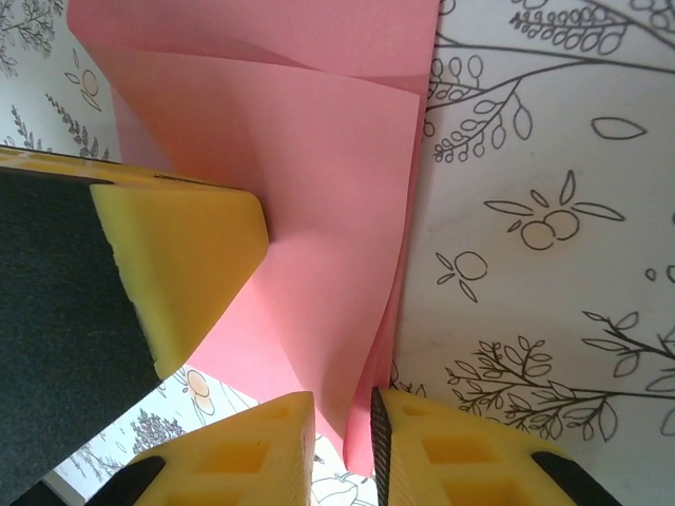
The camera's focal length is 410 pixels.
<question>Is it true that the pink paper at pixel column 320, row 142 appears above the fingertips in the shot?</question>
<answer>yes</answer>
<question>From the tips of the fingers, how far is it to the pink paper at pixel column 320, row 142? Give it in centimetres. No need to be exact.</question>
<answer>6</answer>
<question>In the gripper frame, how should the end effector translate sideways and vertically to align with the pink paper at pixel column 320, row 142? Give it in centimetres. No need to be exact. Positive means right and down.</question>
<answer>-1, -6</answer>
